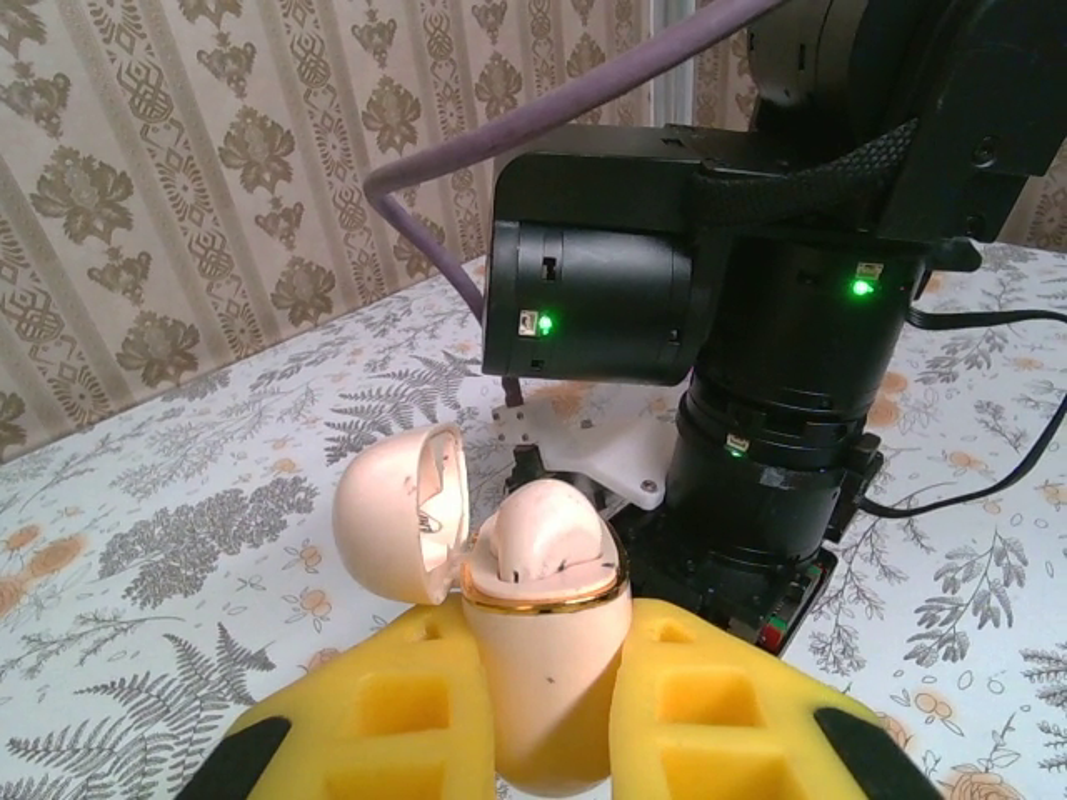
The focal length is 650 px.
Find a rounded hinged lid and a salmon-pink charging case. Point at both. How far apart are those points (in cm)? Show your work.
Rounded hinged lid: at (402, 504), depth ≈ 7.7 cm
Salmon-pink charging case: at (542, 579), depth ≈ 7.8 cm
Offset in the image plane ≈ 1.9 cm
Depth offset = 7.8 - 7.7 = 0.1 cm
Total distance = sqrt(offset in the image plane^2 + depth offset^2) = sqrt(1.9^2 + 0.1^2) = 1.9 cm
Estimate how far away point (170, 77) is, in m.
0.51
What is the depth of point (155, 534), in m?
0.41
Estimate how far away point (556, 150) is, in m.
0.16
